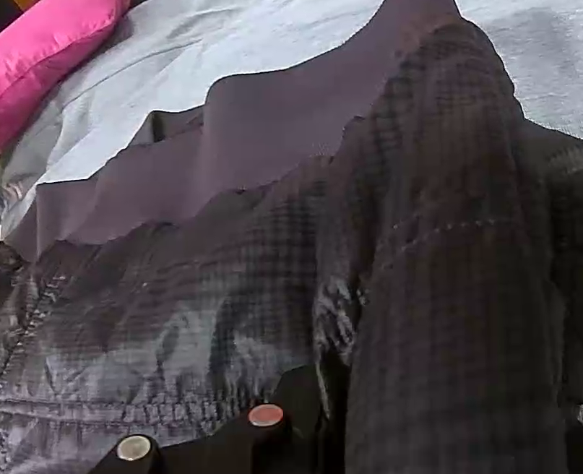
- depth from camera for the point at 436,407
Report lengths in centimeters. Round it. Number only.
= 7
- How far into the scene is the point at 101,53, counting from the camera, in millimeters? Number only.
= 563
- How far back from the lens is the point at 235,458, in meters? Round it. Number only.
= 0.07
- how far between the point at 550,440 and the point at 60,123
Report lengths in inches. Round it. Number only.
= 28
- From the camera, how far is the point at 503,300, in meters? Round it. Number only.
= 0.08
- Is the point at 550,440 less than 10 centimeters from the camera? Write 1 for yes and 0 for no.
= 1
